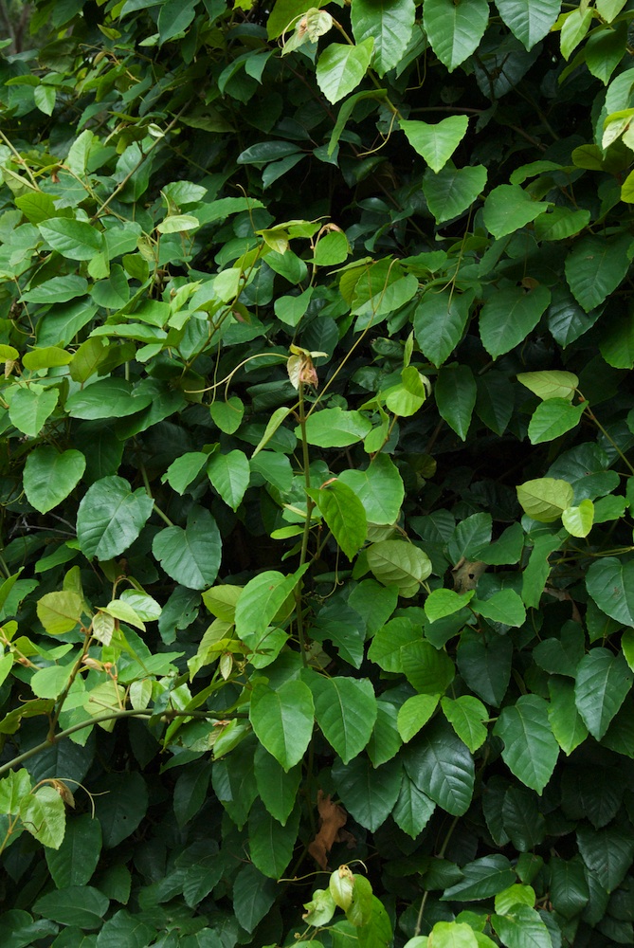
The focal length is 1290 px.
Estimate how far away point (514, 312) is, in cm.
137.8
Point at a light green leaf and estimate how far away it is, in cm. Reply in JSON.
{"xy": [282, 720], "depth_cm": 124.8}
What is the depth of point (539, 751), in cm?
129.0
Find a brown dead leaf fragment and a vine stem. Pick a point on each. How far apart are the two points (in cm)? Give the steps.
Brown dead leaf fragment: pixel (327, 829), depth ≈ 138.9 cm
Vine stem: pixel (308, 519), depth ≈ 128.0 cm
Offset across the image ≈ 33.9 cm
Depth offset = 138.9 - 128.0 = 10.9 cm
Straight-line distance = √(offset across the image² + depth offset²) = √(33.9² + 10.9²) = 35.6 cm
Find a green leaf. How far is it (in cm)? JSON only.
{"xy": [442, 767], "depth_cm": 132.0}
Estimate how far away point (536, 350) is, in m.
1.509
